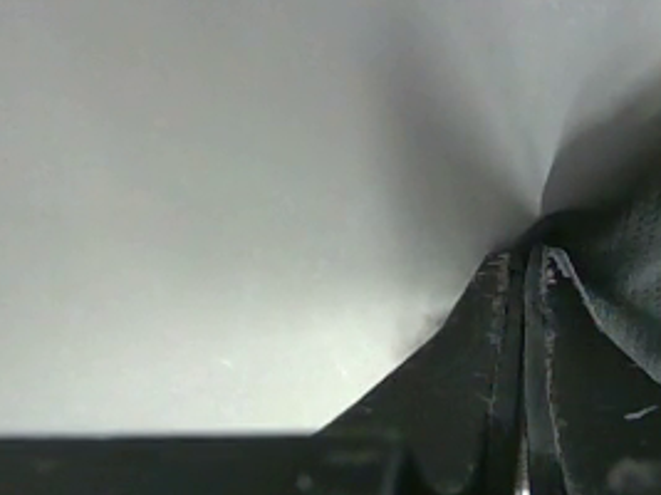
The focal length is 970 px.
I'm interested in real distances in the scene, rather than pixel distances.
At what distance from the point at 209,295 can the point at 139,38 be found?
0.045 meters

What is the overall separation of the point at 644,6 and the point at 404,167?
0.038 metres

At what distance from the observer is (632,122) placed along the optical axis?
12.7cm

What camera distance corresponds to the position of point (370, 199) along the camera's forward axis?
135 millimetres

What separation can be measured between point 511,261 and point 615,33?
3.8cm

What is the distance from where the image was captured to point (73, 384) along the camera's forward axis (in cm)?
15.8

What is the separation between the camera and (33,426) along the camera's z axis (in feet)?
0.539

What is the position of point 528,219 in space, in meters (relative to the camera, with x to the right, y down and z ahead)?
(0.029, -0.004, 0.140)

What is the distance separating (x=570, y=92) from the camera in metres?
0.123

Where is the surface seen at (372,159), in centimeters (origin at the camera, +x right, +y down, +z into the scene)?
(0.6, -1.2, 12.9)

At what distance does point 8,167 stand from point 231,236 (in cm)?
2.9

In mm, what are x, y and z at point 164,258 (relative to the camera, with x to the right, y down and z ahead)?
(-22, 1, 140)

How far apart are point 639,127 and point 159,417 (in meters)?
0.090

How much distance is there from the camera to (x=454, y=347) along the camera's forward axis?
0.106 m

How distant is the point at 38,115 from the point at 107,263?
27mm

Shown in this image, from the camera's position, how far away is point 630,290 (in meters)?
0.146

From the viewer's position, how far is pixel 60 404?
0.529 ft

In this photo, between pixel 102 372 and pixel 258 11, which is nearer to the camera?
pixel 258 11

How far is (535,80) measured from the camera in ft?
0.398

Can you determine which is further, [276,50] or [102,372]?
[102,372]
